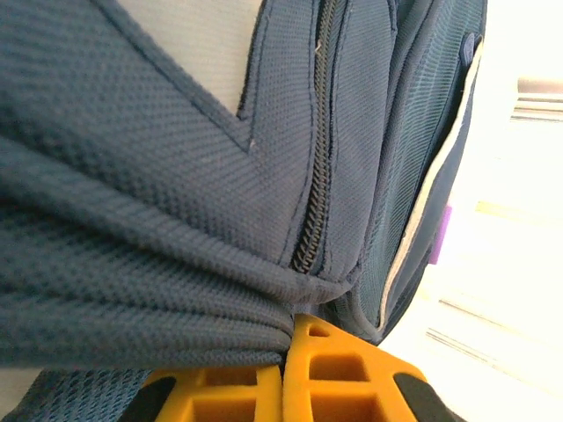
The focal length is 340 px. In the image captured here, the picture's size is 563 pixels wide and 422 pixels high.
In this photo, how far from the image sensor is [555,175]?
0.678 m

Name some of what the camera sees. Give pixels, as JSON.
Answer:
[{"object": "zipper", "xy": [315, 176]}]

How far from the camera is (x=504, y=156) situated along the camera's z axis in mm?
740

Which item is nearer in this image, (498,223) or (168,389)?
(168,389)

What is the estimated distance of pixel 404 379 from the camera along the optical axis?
61 mm

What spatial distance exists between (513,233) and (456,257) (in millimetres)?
116

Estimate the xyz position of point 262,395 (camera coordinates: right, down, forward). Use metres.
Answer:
(-0.003, 0.032, 0.058)

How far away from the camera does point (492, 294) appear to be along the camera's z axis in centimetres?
67.7

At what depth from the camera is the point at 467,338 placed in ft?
2.223

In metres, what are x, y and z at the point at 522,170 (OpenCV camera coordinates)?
(0.514, -0.080, 0.713)

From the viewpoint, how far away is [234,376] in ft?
0.221

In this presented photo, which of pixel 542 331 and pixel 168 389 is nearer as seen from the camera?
pixel 168 389

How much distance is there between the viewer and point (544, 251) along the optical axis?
0.651 metres

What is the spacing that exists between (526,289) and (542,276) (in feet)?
0.121

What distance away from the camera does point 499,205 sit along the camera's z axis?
2.354 feet

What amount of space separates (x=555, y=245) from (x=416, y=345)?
32.5 centimetres

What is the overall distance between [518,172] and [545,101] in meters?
0.169
